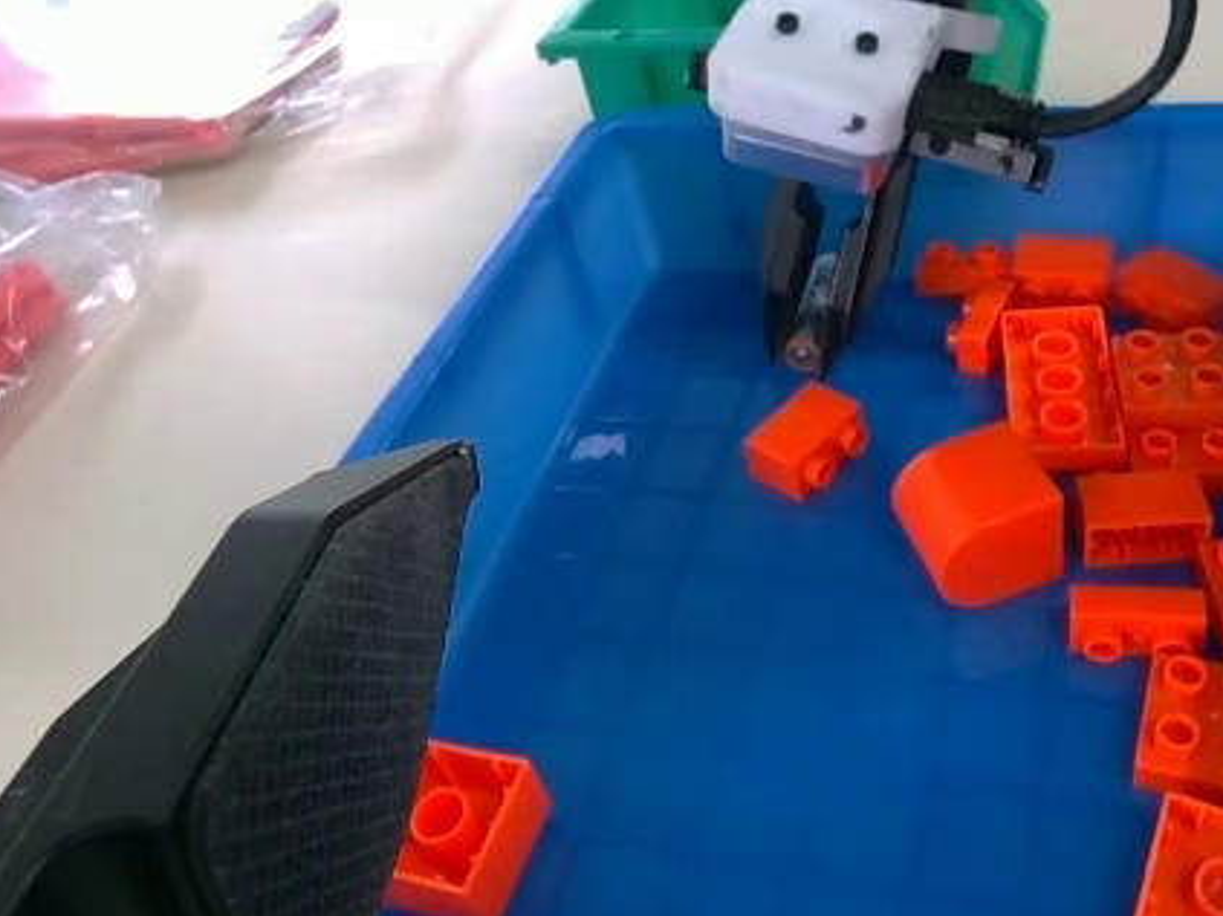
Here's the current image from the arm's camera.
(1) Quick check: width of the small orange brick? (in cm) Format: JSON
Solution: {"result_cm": 3.3}
